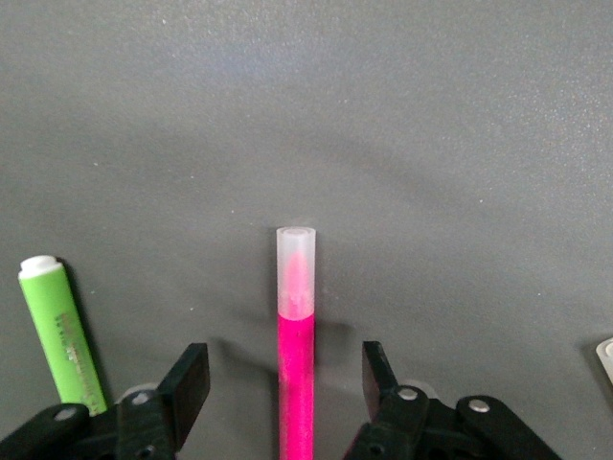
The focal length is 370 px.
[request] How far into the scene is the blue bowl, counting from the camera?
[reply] I can't spot any blue bowl.
[request] The lime-green pen at (62,331) farther than the point at (545,106) by?
[reply] About 21 mm
[request] Let me know the depth of the point at (375,250).
[reply] About 150 mm
[request] Give the pixel coordinates of the magenta-pink felt-tip marker.
[reply] (296,355)
